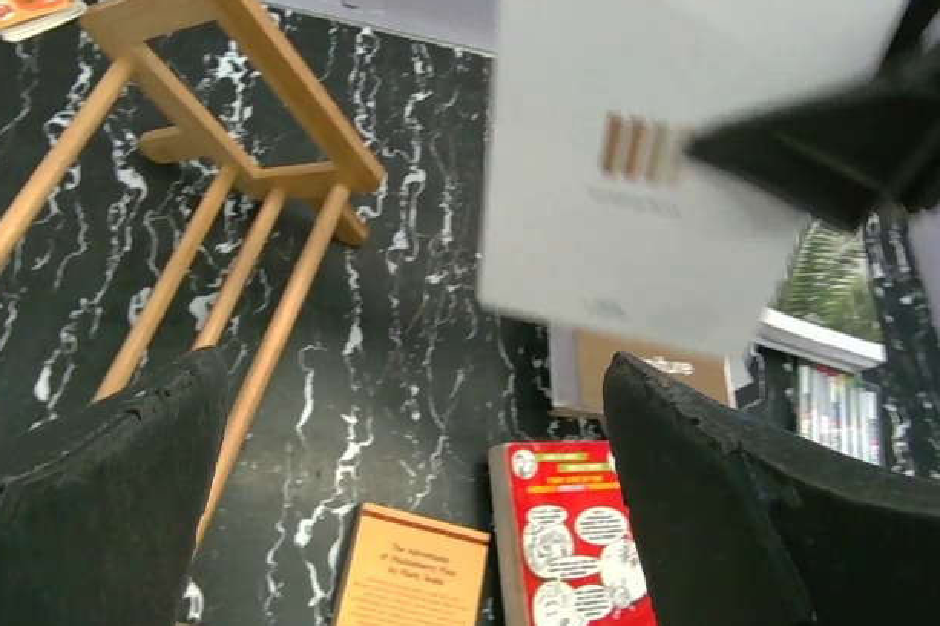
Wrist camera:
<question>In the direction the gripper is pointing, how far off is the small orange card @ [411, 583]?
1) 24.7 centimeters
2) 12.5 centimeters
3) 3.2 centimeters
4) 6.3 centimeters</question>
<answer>4</answer>
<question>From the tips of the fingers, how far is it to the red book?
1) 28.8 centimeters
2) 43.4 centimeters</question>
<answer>2</answer>
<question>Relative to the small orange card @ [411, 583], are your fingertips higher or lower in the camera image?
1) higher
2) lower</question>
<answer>1</answer>
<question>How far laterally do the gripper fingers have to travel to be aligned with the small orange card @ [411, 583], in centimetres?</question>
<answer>left: 0.8 centimeters</answer>
